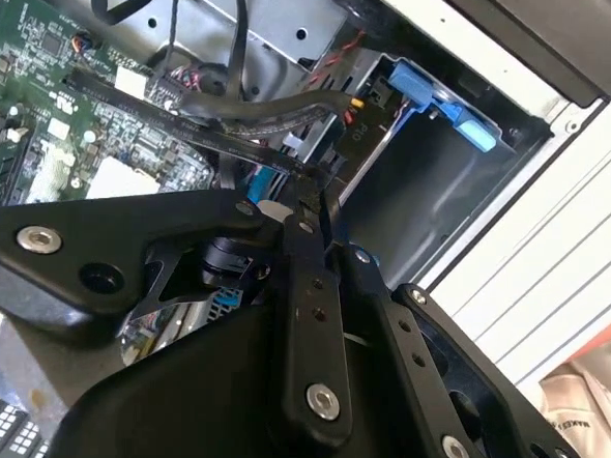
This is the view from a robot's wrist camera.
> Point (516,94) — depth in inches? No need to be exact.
Roughly 6 inches.
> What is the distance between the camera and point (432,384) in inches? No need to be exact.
Roughly 3 inches.
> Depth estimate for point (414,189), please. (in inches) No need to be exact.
Roughly 9 inches.
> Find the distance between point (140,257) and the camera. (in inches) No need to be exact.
Roughly 3 inches.
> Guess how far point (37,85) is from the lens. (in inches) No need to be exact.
Roughly 11 inches.
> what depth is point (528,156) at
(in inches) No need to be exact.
Roughly 6 inches.
